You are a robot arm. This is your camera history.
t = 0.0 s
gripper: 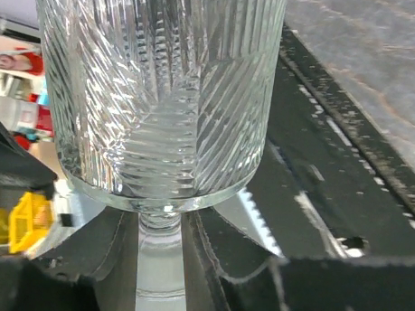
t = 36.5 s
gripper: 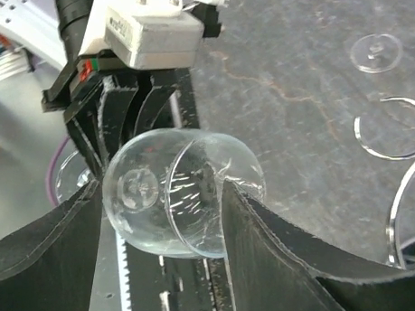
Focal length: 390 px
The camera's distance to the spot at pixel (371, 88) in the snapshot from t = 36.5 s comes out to 56.6 cm.
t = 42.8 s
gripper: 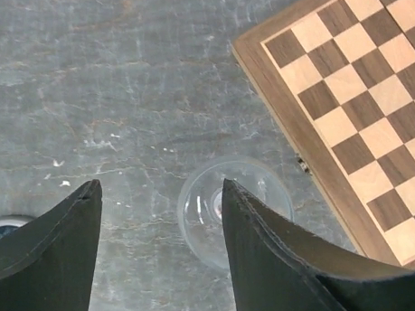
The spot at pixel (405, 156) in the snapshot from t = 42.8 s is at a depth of 39.0 cm.
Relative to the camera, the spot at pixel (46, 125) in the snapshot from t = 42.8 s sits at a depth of 42.7 cm.
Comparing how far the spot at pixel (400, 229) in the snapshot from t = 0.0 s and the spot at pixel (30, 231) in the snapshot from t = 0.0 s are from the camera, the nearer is the spot at pixel (400, 229) in the snapshot from t = 0.0 s.
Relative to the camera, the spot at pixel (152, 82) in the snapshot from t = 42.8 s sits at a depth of 42.6 cm.
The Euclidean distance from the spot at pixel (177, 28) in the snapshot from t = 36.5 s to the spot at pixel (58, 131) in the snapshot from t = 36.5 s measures 56.6 cm.
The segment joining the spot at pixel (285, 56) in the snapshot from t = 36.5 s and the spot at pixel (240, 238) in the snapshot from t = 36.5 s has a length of 55.6 cm.
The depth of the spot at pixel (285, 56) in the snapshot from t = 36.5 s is 62.8 cm.
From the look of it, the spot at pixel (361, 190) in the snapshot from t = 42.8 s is 39.0 cm from the camera.
